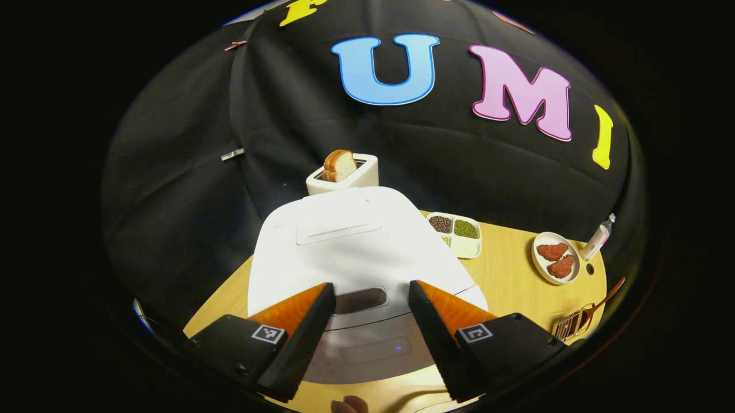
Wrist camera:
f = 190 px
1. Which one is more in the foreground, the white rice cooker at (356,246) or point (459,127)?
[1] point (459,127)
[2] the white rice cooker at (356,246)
[2] the white rice cooker at (356,246)
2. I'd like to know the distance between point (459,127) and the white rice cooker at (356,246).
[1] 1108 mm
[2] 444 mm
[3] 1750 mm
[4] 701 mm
[2] 444 mm
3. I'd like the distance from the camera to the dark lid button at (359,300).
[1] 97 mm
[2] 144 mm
[2] 144 mm
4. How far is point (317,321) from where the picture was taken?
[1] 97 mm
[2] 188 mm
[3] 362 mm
[1] 97 mm
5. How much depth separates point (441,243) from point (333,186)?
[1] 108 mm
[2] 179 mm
[2] 179 mm
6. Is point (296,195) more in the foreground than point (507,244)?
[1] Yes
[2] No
[2] No
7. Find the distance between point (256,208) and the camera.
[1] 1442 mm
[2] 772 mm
[2] 772 mm
